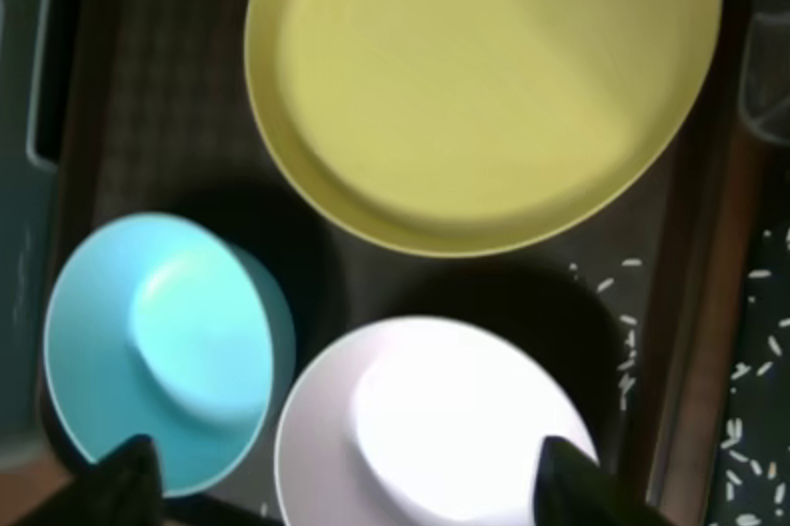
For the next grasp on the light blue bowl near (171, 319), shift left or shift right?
Left

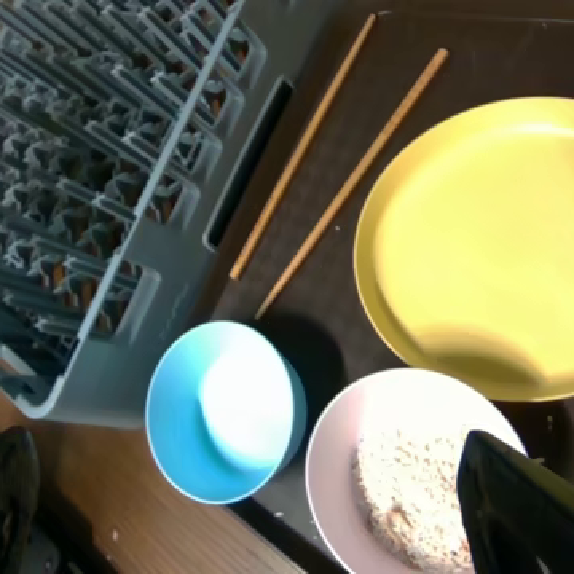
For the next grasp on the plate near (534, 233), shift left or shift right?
Right

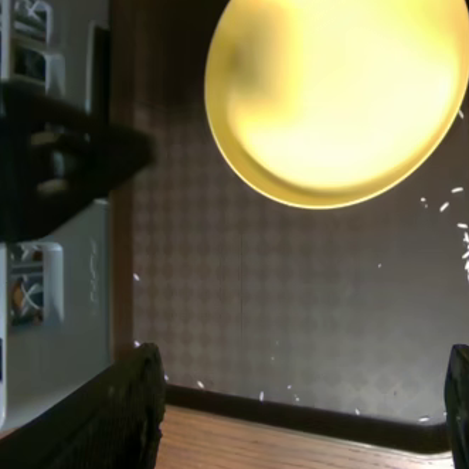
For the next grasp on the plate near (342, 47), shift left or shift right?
Right

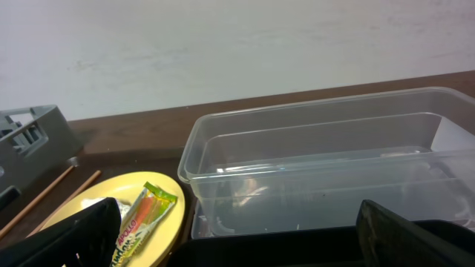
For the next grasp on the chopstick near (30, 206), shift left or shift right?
Left

